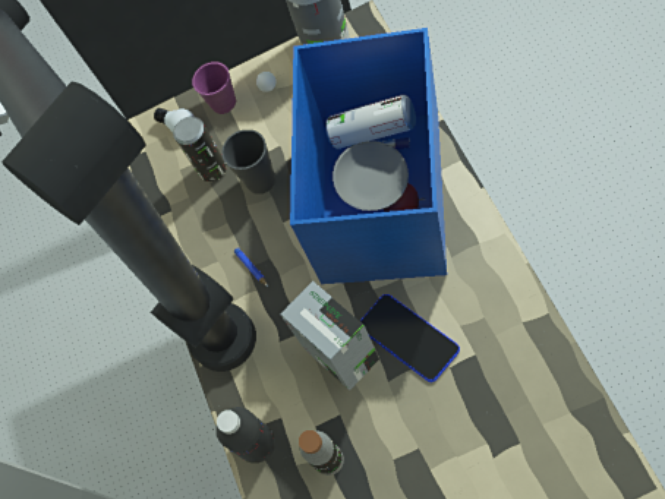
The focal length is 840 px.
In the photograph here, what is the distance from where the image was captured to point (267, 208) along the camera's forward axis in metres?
1.43

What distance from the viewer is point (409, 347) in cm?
127.6

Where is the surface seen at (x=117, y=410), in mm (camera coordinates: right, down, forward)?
(-566, 425, 2166)

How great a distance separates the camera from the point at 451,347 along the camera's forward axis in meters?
1.26

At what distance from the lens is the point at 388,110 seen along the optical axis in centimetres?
129.3

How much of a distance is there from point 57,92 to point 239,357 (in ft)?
2.08

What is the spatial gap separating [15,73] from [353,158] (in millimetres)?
638

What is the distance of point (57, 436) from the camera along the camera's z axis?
2166mm

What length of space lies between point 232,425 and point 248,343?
0.20 metres

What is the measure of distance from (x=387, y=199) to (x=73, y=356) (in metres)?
1.28

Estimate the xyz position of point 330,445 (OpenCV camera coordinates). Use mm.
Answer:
(-3, 270, 1143)

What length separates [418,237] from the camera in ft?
3.94

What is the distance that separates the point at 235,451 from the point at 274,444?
9.9 cm

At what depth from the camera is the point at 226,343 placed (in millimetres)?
1285

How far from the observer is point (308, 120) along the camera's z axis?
132.5 centimetres

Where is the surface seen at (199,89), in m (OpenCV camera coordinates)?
(-0.236, -0.283, 1.497)

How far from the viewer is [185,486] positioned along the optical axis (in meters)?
2.05

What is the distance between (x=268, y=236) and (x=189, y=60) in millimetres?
618
